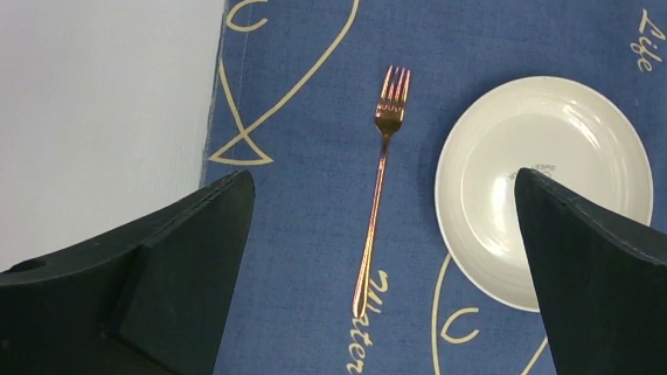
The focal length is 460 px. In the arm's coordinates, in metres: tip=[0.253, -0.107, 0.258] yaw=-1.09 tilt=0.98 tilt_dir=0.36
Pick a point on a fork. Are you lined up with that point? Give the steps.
Fork: pixel (380, 192)
Spot straight below the gripper: (335, 173)
Offset right in the image ≈ 0.037 m
Offset up in the image ≈ -0.016 m
Image right, in the arm's axes = (cos(yaw), sin(yaw)) = (cos(-1.09), sin(-1.09)) = (0.462, -0.887)
Image up, in the arm's axes = (-sin(yaw), cos(yaw)) = (0.887, 0.462)
Move = offset right * image right + offset up * image up = 0.037 * (0.462, -0.887) + (-0.016) * (0.887, 0.462) = (0.003, -0.040) m
Goal = tip + move = (0.253, -0.107) + (0.003, -0.040) = (0.256, -0.147) m
Distance to move = sqrt(0.003^2 + (-0.040)^2) = 0.040 m
Lined up (within 0.02 m)? 0.040 >= 0.02, so no
